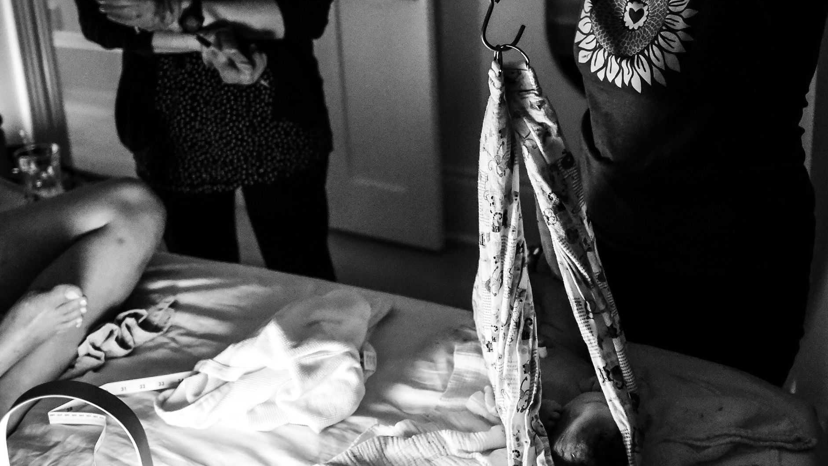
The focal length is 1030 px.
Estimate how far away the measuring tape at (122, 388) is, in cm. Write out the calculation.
Edges: (56, 424), (182, 372)
Physical span ≈ 18.0 cm
Apparent span = √((182 − 56)² + (424 − 372)²) = 136 px
Distance = focal length × physical span ÷ apparent span = 1030 × 18.0 ÷ 136 = 136.3 cm
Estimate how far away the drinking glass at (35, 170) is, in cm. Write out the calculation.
Edges: (38, 144), (38, 198)
Physical span ≈ 16.1 cm
Apparent span = 198 − 144 = 54 px
Distance = focal length × physical span ÷ apparent span = 1030 × 16.1 ÷ 54 = 307.1 cm
